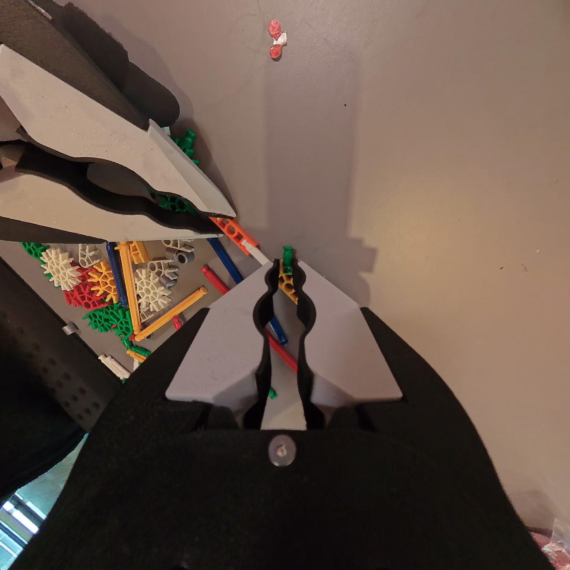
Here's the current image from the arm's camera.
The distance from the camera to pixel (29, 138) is 0.088 m.
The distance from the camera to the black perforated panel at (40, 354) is 0.252 m.
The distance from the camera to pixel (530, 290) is 0.129 m.
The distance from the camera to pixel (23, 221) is 0.107 m.
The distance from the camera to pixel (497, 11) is 0.097 m.
